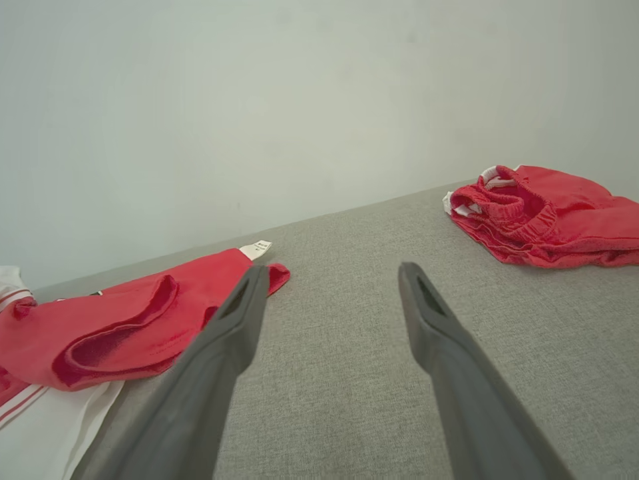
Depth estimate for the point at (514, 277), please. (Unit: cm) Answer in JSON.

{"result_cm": 25.5}

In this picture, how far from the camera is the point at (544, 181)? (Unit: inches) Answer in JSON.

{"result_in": 13.2}

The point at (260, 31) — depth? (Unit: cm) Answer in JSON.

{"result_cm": 55.0}

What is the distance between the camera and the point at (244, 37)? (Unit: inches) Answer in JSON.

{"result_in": 21.8}

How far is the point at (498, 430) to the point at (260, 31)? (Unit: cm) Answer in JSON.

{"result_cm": 62.8}

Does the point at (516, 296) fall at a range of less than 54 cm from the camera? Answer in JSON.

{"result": true}

